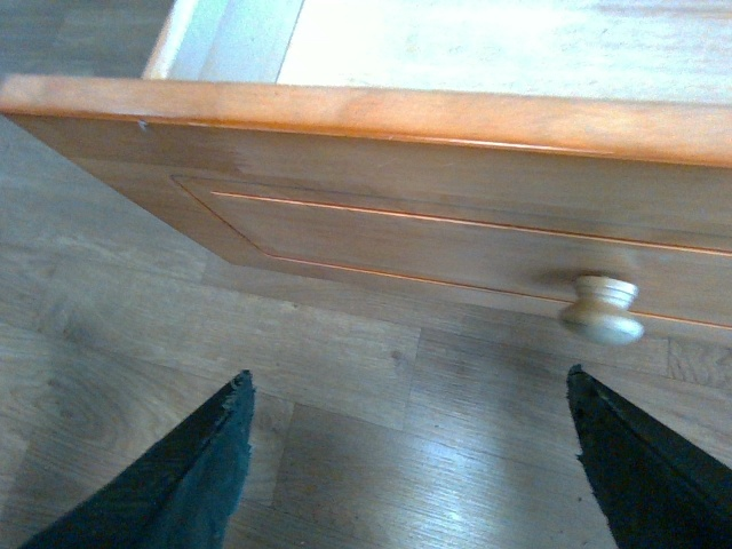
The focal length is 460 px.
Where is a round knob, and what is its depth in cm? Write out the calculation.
Pixel: (602, 308)
Endpoints: (596, 341), (613, 278)
Span in pixels = √((613 - 596)² + (341 - 278)²) = 65 px
Real span ≈ 2.1 cm
Depth = focal length × real span / span in pixels = 460 × 2.1 / 65 = 14.9 cm
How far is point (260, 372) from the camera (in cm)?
53.5
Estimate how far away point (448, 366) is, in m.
0.49
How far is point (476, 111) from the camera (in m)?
0.10
